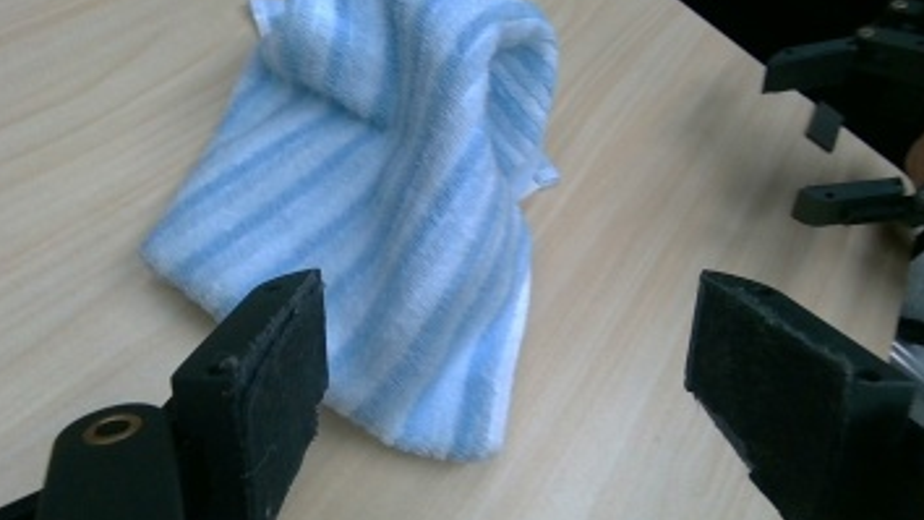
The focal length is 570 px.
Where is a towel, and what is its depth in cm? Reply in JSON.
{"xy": [387, 178], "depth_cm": 19.5}
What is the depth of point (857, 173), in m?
0.38
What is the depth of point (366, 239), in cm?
19.5
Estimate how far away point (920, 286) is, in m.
1.28
